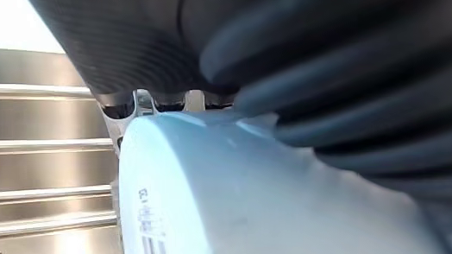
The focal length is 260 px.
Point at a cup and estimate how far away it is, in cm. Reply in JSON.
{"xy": [260, 233], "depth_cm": 5.9}
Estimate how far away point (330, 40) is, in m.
0.055
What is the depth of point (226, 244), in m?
0.056
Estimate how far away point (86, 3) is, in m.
0.065
